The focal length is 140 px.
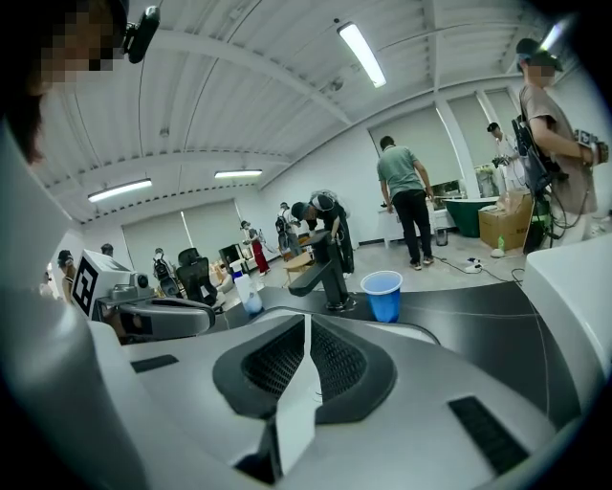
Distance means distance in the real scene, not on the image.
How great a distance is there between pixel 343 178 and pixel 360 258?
6.528 feet

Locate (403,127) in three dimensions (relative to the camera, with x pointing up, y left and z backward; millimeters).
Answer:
(2478, -2049, -2225)

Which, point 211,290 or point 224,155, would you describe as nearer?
point 211,290

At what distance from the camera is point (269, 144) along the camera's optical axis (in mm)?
2859

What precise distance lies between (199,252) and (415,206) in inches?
198.92

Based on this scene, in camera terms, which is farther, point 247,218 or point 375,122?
point 247,218

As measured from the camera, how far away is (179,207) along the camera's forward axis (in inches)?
128.77

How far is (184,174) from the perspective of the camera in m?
2.509

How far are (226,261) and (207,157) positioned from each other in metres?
2.807

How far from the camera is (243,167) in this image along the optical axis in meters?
3.429

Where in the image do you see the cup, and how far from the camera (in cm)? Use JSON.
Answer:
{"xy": [384, 295], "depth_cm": 21.5}

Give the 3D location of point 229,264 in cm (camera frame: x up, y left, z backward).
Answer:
(-59.0, 228.1, -396.0)

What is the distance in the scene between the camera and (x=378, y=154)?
8.871 ft

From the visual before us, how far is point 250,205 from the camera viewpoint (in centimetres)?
492.9

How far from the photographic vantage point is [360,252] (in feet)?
10.210

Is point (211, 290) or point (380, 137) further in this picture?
point (380, 137)

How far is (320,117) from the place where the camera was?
7.782 ft

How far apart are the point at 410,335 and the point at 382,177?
1980 millimetres
